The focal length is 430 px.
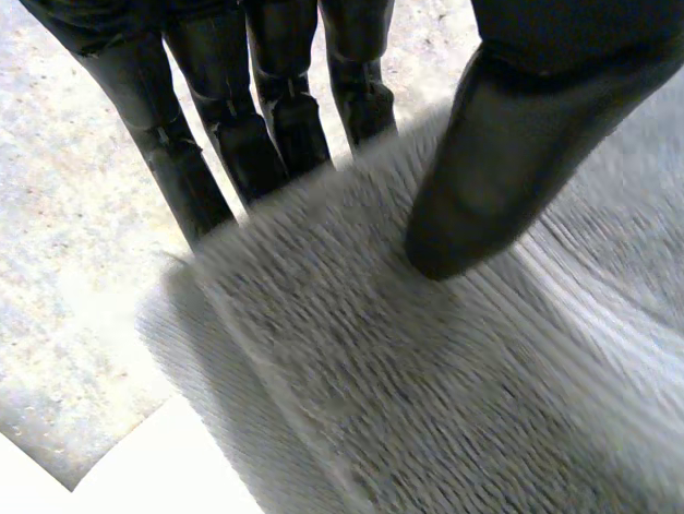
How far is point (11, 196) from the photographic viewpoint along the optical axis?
436 millimetres

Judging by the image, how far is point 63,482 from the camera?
1.519 ft

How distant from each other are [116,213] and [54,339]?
5.95 inches

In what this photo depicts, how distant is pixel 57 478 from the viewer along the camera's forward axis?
1.510 feet

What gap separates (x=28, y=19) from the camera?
42.9 cm

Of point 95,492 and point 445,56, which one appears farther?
point 445,56

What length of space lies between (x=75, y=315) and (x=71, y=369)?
0.06 m

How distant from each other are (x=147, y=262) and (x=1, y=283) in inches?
5.53

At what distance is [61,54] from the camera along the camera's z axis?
0.44 m

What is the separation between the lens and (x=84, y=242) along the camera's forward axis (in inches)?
18.08

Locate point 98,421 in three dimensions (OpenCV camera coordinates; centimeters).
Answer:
(-27.3, 18.5, 47.6)

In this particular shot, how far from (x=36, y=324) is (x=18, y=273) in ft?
0.19

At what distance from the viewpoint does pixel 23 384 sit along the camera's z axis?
451 mm

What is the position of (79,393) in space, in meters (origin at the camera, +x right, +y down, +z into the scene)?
(-0.290, 0.150, 0.468)

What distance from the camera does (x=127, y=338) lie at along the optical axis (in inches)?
18.86

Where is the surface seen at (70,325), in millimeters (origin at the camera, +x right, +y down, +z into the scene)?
(-294, 74, 461)

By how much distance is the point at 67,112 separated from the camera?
445 mm

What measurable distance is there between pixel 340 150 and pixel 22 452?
1.592ft

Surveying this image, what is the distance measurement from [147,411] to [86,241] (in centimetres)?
20.4
